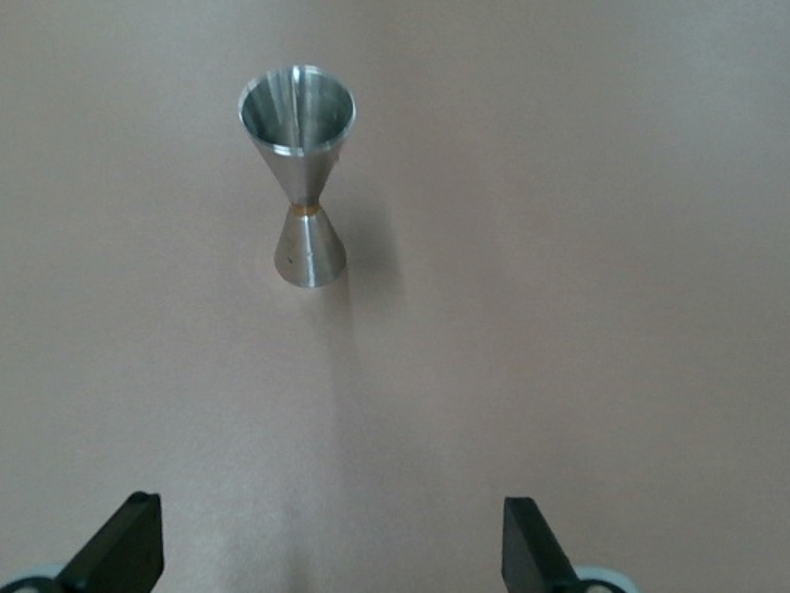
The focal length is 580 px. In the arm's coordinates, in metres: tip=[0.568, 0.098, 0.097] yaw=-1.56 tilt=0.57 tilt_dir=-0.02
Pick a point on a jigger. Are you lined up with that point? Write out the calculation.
Jigger: pixel (298, 113)
Where the gripper would land: (346, 536)
Offset right in the image ~ -0.019 m
Offset up in the image ~ 0.163 m
Image right, in the arm's axes = (cos(yaw), sin(yaw)) = (cos(-1.56), sin(-1.56)) = (0.011, -1.000)
Image up, in the arm's axes = (-sin(yaw), cos(yaw)) = (1.000, 0.011)
Move = offset right * image right + offset up * image up = -0.019 * (0.011, -1.000) + 0.163 * (1.000, 0.011) = (0.163, 0.021) m
Target = tip + move = (0.568, 0.098) + (0.163, 0.021) = (0.731, 0.119) m
Distance to move = sqrt(0.163**2 + 0.021**2) = 0.164 m
Lined up (within 0.02 m)? 0.164 >= 0.02, so no
